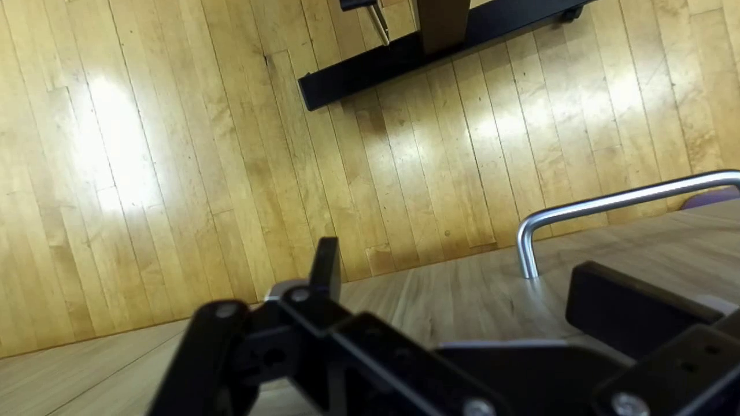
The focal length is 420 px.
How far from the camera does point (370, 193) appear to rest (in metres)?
1.04

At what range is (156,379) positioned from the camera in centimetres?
59.2

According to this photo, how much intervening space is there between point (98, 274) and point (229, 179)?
457mm

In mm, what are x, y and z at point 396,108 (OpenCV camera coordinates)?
(56, -239, 1015)

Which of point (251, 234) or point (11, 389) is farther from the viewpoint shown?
point (251, 234)

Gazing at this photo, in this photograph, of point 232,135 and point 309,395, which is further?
point 232,135

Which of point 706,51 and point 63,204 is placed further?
point 63,204

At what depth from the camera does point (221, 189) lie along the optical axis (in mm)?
1082

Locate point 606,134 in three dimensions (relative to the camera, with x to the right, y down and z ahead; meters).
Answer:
(0.528, -0.167, 0.958)

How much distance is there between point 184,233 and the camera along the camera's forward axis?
3.627ft

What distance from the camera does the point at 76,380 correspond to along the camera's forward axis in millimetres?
694

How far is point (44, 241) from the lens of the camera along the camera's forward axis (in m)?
1.16

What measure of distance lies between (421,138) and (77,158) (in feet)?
2.98

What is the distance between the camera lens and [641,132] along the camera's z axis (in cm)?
94.7

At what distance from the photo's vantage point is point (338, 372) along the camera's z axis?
9.7 cm

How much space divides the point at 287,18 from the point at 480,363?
107.2 centimetres

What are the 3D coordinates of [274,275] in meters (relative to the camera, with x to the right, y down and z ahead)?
(-0.250, 0.172, 1.083)

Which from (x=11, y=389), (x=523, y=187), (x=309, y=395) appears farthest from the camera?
(x=523, y=187)

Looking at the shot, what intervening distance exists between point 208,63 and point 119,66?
24.5cm

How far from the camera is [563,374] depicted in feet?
0.29

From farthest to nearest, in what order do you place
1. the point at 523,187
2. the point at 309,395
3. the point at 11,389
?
the point at 523,187 → the point at 11,389 → the point at 309,395

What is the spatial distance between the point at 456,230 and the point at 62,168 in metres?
1.05

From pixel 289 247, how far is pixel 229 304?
38.64 inches
